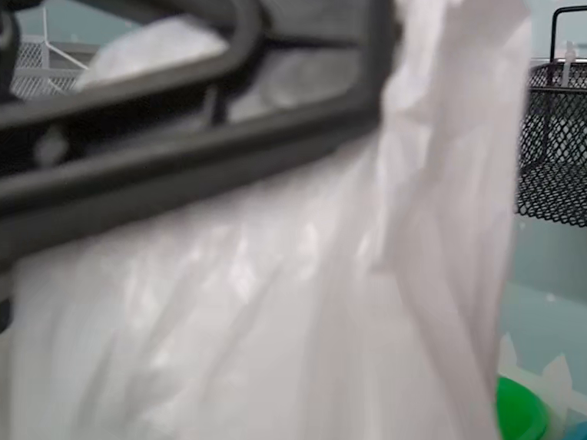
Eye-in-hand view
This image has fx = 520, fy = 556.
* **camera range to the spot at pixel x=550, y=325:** 510 mm
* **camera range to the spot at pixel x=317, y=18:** 54 mm
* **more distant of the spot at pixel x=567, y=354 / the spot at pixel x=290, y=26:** The spot at pixel x=567, y=354
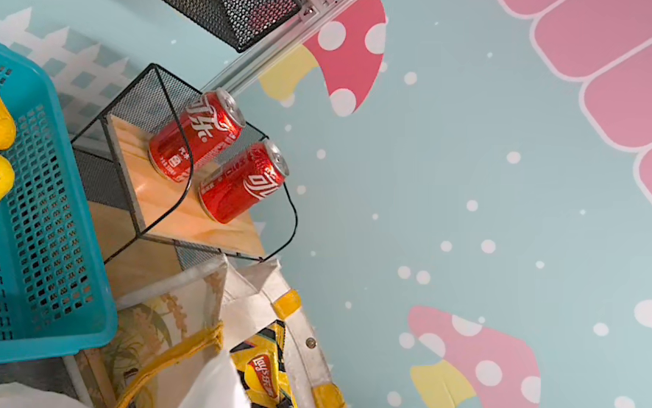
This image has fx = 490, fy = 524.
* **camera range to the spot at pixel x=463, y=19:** 794 mm
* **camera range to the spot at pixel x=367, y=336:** 803 mm
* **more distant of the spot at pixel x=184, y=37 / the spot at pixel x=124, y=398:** The spot at pixel x=184, y=37
